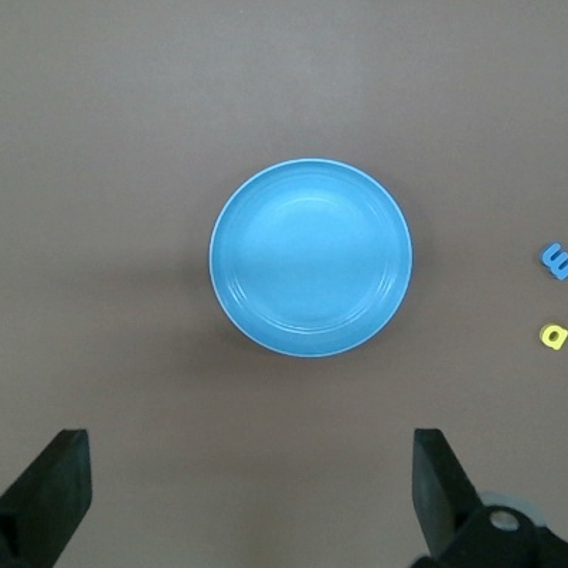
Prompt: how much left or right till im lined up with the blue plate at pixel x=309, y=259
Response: 3.2 centimeters right

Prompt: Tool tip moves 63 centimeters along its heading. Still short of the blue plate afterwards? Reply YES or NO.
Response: NO

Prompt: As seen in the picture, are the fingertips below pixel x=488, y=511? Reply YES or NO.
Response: NO

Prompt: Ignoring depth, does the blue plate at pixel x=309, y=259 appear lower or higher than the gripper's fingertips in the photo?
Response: higher

